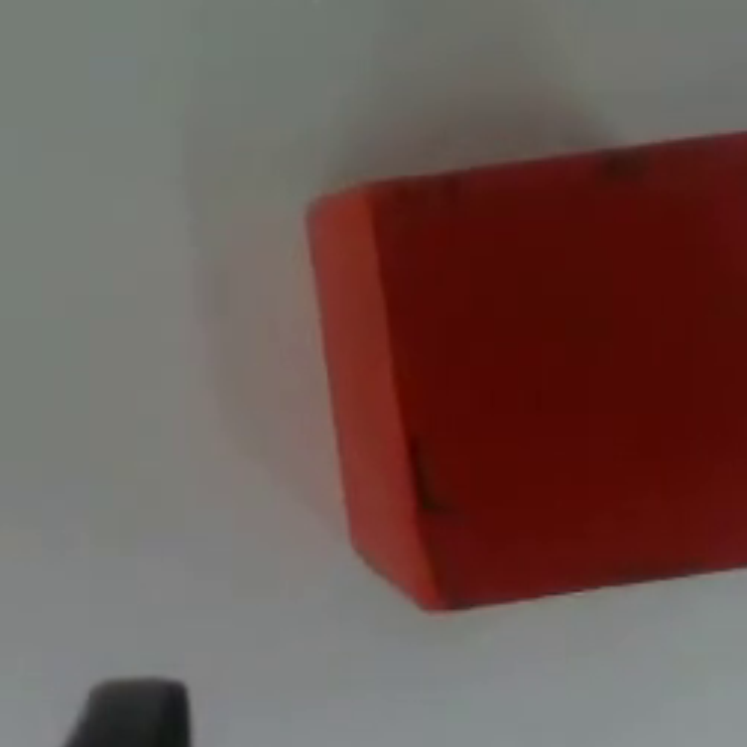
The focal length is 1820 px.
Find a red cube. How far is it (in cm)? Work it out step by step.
Position in the image: (572, 397)
Endpoints: (537, 162), (598, 583)
Apparent span = sqrt((598 - 537)**2 + (583 - 162)**2) = 425 px
True span ~ 4.8 cm
Distance from the camera = focal length * true span / apparent span = 1820 * 4.8 / 425 = 20.6 cm
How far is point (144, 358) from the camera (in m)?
0.253
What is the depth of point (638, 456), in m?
0.207
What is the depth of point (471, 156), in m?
0.257
